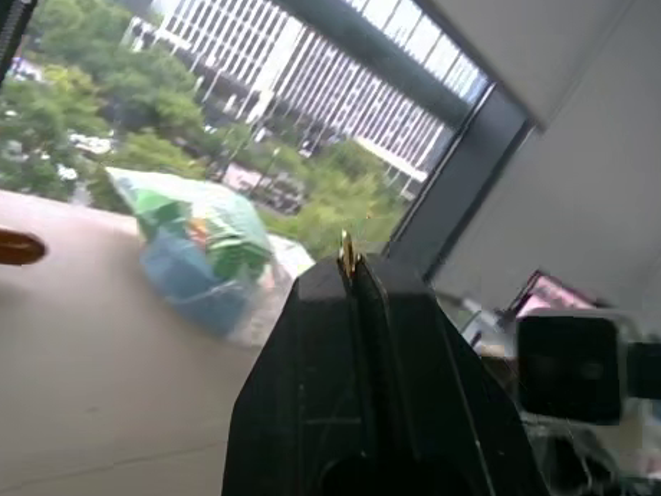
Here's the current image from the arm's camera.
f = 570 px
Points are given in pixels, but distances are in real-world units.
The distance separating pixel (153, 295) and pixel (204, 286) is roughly 48 millimeters.
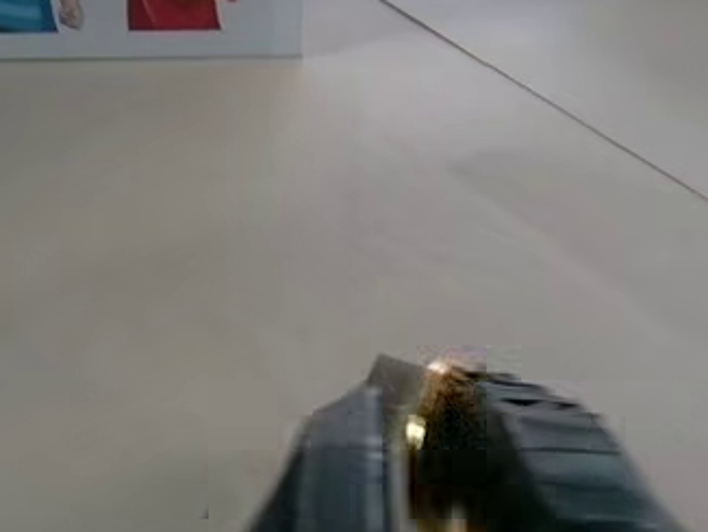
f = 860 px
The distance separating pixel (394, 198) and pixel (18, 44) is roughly 117 millimeters.
